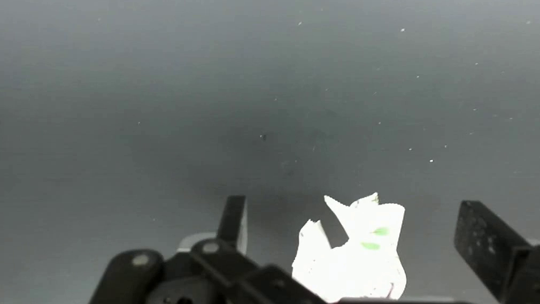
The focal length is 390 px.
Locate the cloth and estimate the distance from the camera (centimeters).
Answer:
(355, 263), 32.6 centimeters

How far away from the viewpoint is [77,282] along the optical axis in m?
0.623

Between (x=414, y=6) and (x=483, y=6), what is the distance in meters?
0.080

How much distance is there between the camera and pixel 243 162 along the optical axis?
53.5 centimetres

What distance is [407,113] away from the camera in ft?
1.648

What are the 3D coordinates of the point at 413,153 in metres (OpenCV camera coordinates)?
(0.192, 0.002, 0.521)

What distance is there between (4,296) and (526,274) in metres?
0.764

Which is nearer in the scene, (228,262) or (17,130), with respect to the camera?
(228,262)

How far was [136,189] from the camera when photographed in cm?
55.9

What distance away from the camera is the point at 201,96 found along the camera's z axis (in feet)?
1.666

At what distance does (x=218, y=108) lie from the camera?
512mm

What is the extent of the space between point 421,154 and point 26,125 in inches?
20.80

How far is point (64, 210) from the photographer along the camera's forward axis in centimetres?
57.8

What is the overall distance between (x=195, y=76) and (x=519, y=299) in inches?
18.05

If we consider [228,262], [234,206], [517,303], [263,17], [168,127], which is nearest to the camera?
[517,303]

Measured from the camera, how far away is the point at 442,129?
0.507 m

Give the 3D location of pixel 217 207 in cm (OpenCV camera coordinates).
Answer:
(-7.5, 8.0, 56.2)

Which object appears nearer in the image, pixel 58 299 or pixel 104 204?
pixel 104 204
